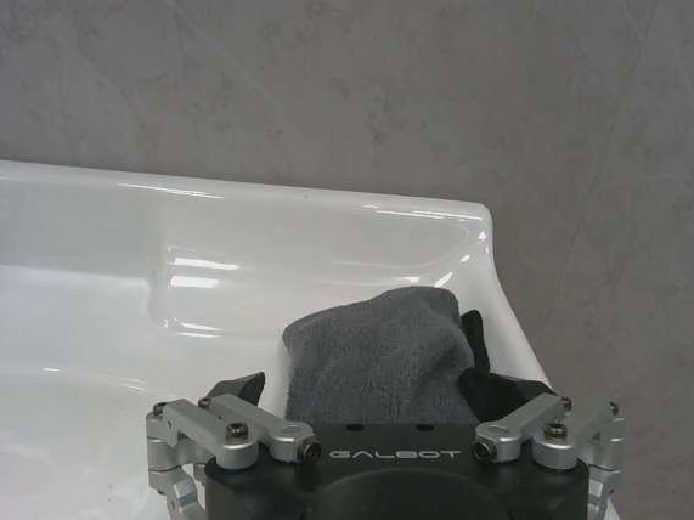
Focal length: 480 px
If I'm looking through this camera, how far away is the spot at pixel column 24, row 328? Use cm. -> about 28.9 centimeters
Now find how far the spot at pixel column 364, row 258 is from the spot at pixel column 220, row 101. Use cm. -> about 14.0 centimeters
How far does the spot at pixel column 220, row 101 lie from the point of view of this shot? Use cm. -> about 31.3 centimeters
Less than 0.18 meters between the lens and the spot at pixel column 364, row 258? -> no
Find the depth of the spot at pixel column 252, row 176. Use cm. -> about 33.8 centimeters
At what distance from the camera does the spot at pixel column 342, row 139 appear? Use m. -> about 0.326 meters
